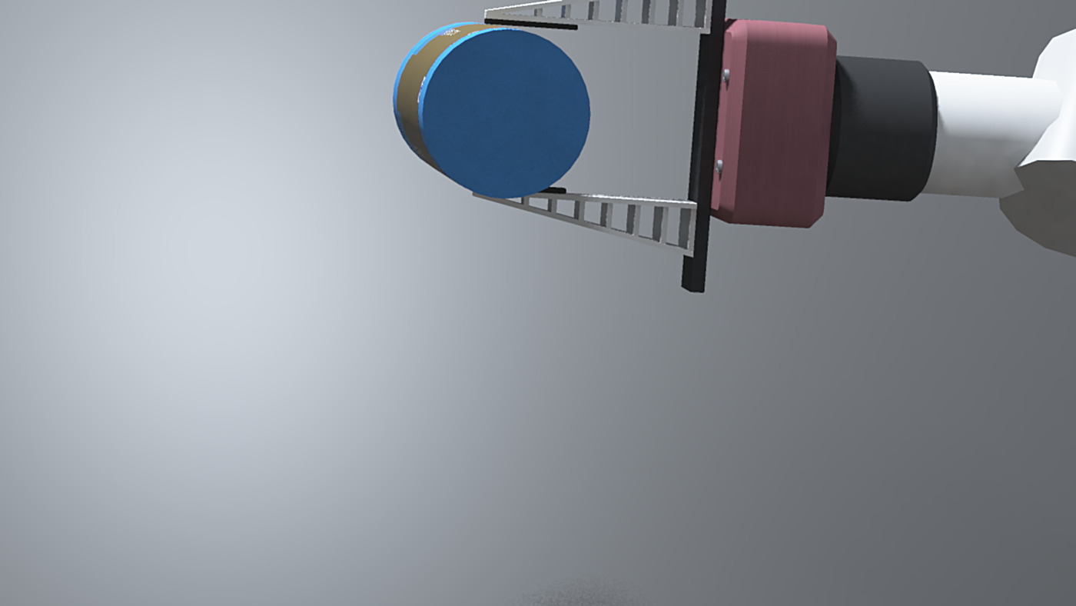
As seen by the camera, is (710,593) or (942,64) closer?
(710,593)

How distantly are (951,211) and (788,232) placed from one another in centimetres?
7.8

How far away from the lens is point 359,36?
4.901 ft

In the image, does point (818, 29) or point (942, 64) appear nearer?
point (818, 29)

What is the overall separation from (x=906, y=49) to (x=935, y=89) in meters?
0.321

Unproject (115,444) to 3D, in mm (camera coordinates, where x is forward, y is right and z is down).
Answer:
(1371, -186, 62)

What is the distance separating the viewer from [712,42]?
1175 millimetres

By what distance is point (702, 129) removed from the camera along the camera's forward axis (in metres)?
1.178

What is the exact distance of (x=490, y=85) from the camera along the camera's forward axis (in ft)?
3.582

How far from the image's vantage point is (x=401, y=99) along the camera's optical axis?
1165mm

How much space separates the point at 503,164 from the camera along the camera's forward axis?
1.096 m

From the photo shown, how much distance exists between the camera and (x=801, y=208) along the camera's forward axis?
1166 mm

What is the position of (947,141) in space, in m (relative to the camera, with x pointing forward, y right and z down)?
(1.176, 0.154, -0.061)

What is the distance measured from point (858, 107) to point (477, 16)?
37.2 cm

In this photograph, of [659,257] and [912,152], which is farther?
[659,257]

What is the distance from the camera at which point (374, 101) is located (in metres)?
1.474

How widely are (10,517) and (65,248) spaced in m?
0.140
